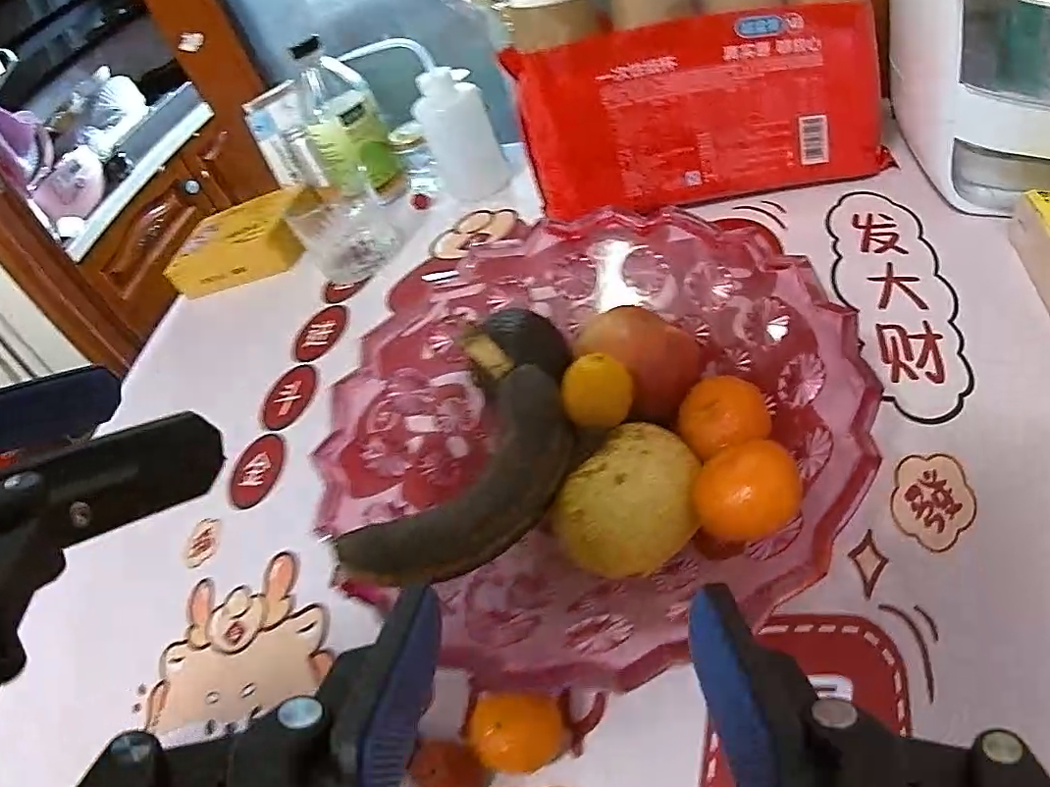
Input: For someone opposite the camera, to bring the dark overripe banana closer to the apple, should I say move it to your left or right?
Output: left
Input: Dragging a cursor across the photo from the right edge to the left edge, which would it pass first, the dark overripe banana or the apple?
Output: the apple
